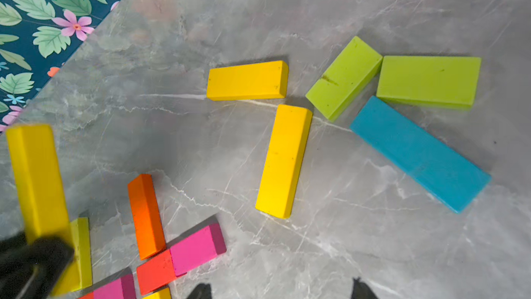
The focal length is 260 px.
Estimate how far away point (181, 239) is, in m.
0.27
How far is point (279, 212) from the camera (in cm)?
21.9
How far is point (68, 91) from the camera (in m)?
0.46
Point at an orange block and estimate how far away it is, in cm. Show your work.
Pixel: (145, 216)
Edges: (138, 175), (153, 255)
Apparent size = sqrt((153 - 138)**2 + (255 - 175)**2) = 81 px
Real size ~ 9.0 cm
Distance = focal length * real size / apparent size = 260 * 9.0 / 81 = 28.9 cm
